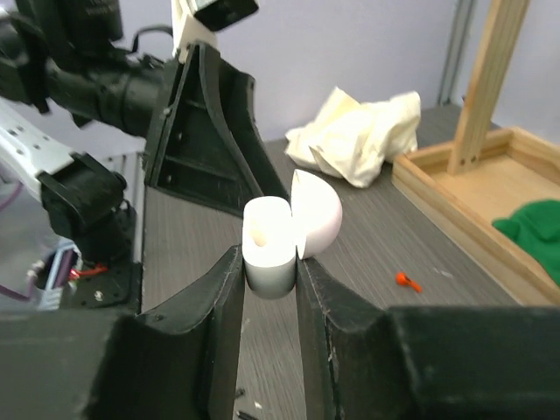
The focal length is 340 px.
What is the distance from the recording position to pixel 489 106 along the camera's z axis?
0.50m

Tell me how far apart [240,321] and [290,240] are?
0.04 m

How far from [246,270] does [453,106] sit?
32.11 inches

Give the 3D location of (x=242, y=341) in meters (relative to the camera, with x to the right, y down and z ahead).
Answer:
(-0.036, 0.141, 0.379)

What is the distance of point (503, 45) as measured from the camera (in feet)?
1.44

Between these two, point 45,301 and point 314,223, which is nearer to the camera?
point 314,223

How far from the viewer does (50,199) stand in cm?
39.3

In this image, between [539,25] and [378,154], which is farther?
[539,25]

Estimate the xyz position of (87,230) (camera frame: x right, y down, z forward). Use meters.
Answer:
(-0.235, 0.021, 0.429)

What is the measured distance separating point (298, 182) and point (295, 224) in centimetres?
1.9

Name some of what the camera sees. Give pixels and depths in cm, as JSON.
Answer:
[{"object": "case", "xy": [278, 229], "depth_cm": 13.8}]

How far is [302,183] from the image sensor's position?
13.8 cm

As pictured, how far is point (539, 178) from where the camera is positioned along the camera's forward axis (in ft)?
1.77

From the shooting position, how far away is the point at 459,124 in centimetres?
52.1

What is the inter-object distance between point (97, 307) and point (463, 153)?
1.881 ft

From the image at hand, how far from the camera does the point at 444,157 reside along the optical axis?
557 millimetres

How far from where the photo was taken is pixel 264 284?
12.7 centimetres

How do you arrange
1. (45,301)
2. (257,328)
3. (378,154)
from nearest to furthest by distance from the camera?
(257,328) → (45,301) → (378,154)
